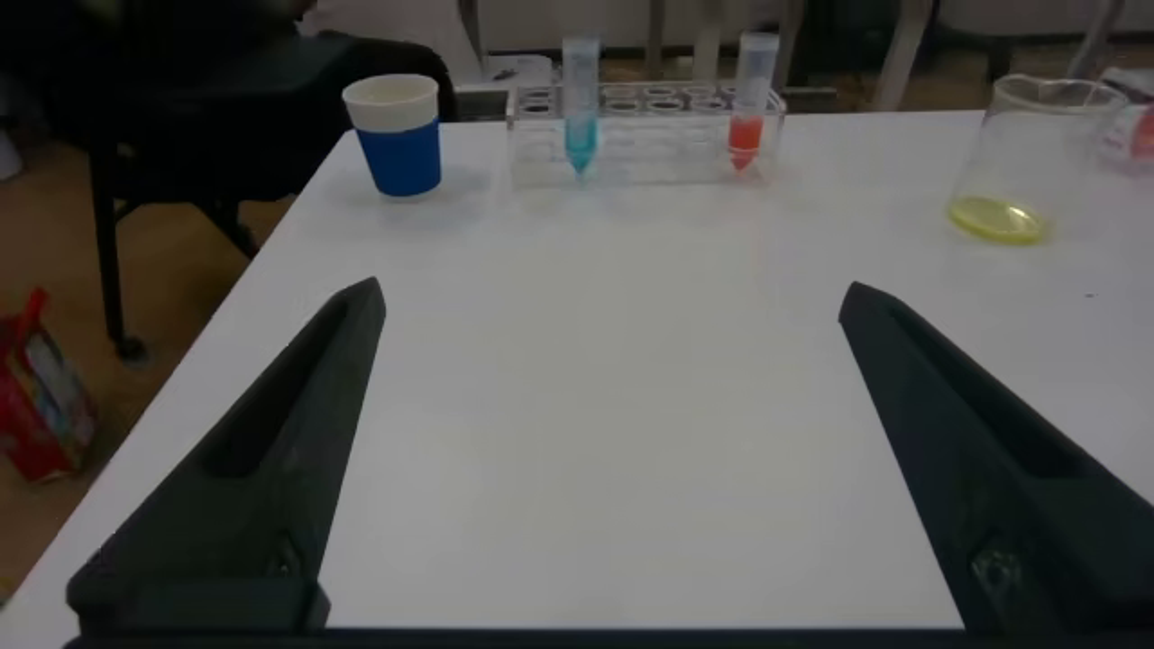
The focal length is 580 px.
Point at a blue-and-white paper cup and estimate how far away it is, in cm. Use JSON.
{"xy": [402, 127], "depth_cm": 46.7}
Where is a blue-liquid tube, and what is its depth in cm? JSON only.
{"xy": [579, 47], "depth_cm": 46.7}
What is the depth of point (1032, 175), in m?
0.410
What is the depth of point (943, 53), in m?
3.191
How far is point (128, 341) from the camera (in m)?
1.414
